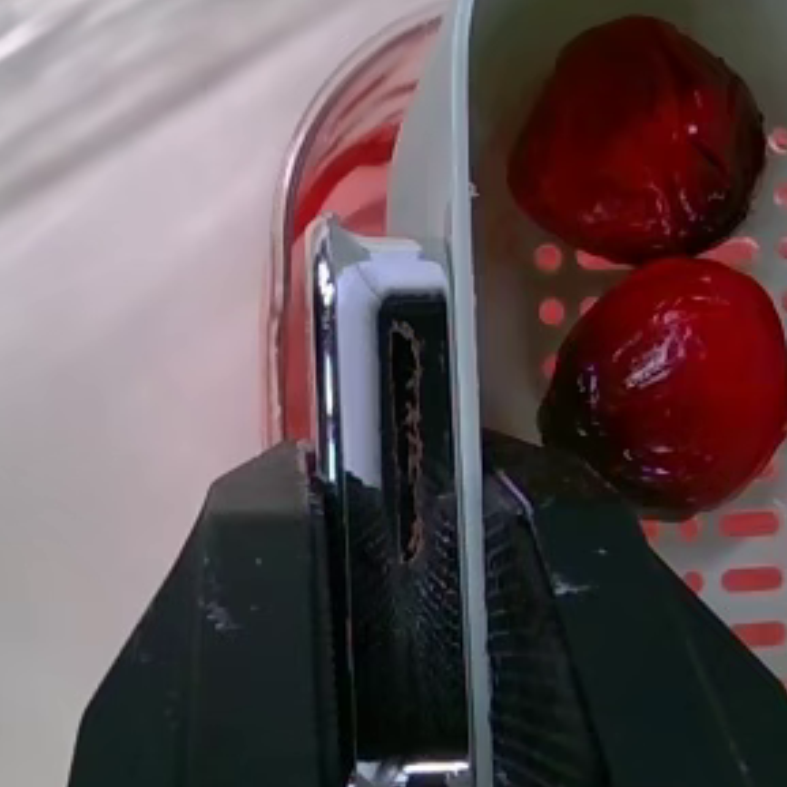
Question: How broad is the glossy red cherry seen at column 641, row 145? In cm, please. No need to be exact. Spell it out.
Answer: three centimetres

Question: What distance separates the glossy red cherry seen at column 641, row 145 from the camera? In cm, please. No need to be exact. Spell it out.
Answer: thirteen centimetres

